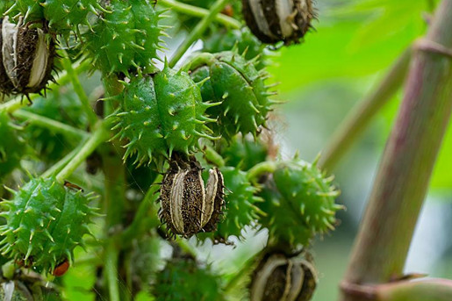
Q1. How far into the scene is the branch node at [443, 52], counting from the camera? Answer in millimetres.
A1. It's 276 millimetres away.

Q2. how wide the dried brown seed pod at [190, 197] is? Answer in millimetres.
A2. Roughly 13 millimetres.

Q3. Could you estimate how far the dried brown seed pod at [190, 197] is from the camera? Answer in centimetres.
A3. Depth: 21.5 centimetres.

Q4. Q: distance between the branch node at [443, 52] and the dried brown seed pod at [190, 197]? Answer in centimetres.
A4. About 9.7 centimetres apart.

